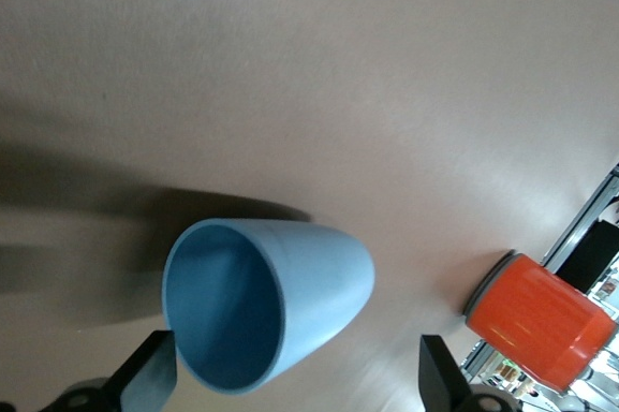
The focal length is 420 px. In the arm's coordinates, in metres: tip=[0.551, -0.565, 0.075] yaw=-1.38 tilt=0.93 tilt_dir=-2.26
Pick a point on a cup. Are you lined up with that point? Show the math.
Cup: at (299, 282)
Spot straight below the gripper: (283, 341)
Error right in the image ≈ 0.020 m
Error up in the image ≈ 0.008 m
Image right, in the arm's axes = (cos(yaw), sin(yaw)) = (cos(-1.38), sin(-1.38)) = (0.190, -0.982)
Image up, in the arm's axes = (-sin(yaw), cos(yaw)) = (0.982, 0.190)
Move = error right · image right + error up · image up = 0.020 · (0.190, -0.982) + 0.008 · (0.982, 0.190) = (0.012, -0.018) m
Target = tip + move = (0.551, -0.565) + (0.012, -0.018) = (0.563, -0.583) m
Distance to move = √(0.012² + (-0.018)²) = 0.022 m
Lined up (within 0.02 m)? 0.022 ≥ 0.02, so no
